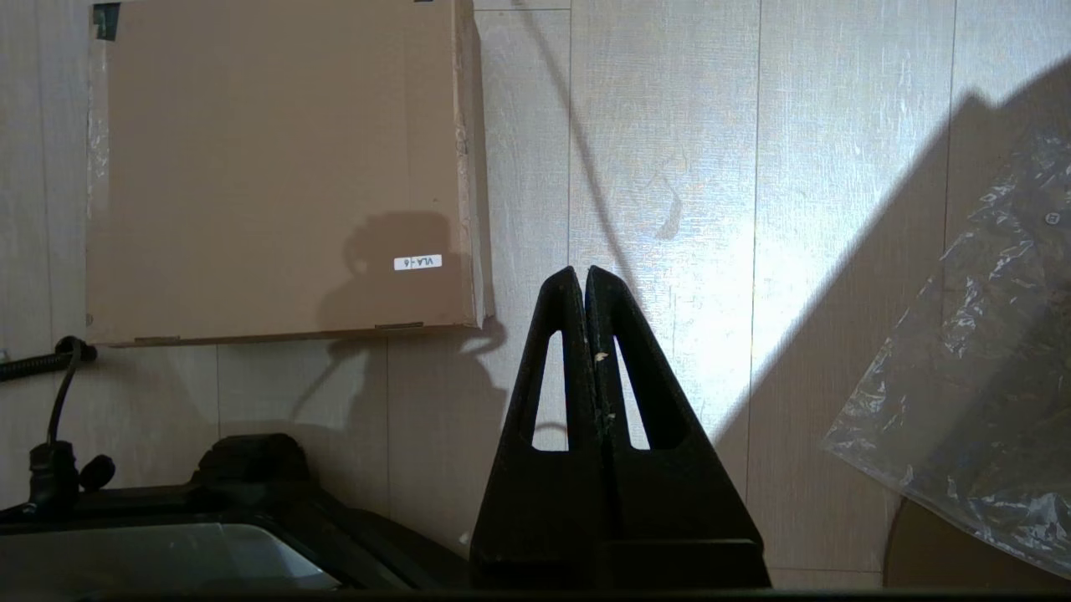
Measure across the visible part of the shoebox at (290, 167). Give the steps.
True size ~ 34.0 cm
Opposite edges: (107, 174), (475, 160)
Size in the image = sqrt((475 - 107)**2 + (174 - 160)**2) = 368 px
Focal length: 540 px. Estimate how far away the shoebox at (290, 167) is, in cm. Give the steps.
Depth = focal length * true size / size in the image = 540 * 34.0 / 368 = 49.9 cm
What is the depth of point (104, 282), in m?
0.48
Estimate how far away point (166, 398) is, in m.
0.66
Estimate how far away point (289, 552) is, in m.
0.37
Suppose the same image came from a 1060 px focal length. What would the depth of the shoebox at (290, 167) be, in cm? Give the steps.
Depth = focal length * true size / size in the image = 1060 * 34.0 / 368 = 97.9 cm
